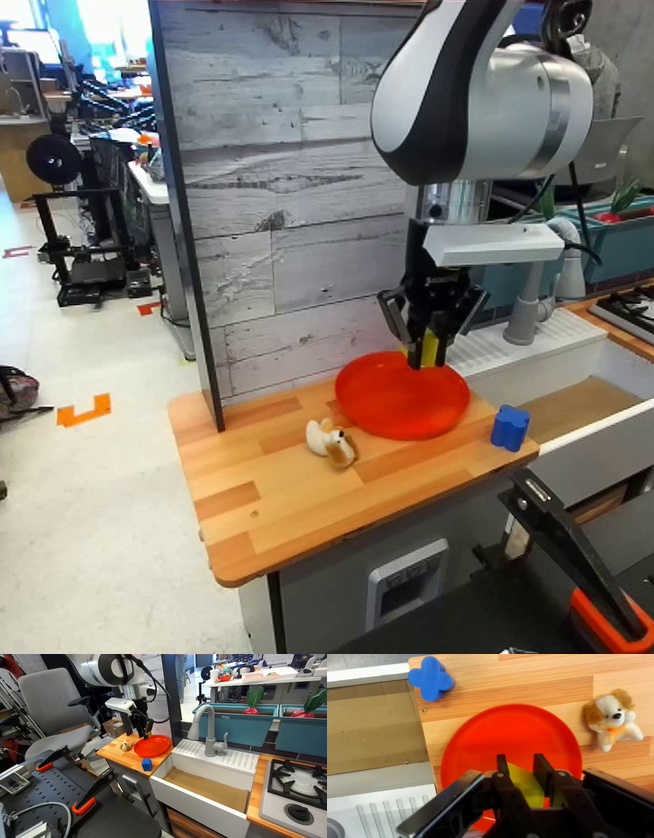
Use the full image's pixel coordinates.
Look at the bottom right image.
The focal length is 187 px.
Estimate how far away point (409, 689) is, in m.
0.306
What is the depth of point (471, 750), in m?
0.248
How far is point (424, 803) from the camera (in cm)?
27.3
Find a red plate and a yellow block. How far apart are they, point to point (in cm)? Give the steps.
Red plate: pixel (511, 730), depth ~ 24.3 cm
Yellow block: pixel (527, 787), depth ~ 14.6 cm
Gap in the image plane ~ 5.3 cm
Depth gap = 24.3 - 14.6 = 9.7 cm
Straight-line distance = sqrt(gap in the image plane**2 + depth gap**2) = sqrt(5.3**2 + 9.7**2) = 11.1 cm
